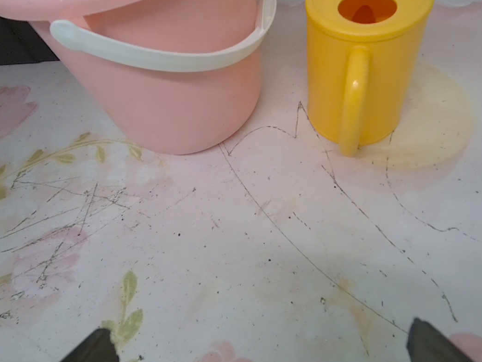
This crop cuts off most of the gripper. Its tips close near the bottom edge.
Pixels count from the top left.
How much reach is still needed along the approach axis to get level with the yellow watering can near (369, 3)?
20.9 cm.

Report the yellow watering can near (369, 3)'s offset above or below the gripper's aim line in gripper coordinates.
Up by 8.5 cm.

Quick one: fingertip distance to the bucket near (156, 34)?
18.0 cm.

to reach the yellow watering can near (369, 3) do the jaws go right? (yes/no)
Yes.

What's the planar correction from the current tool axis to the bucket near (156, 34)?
Left by 6.7 cm, up by 6.9 cm.

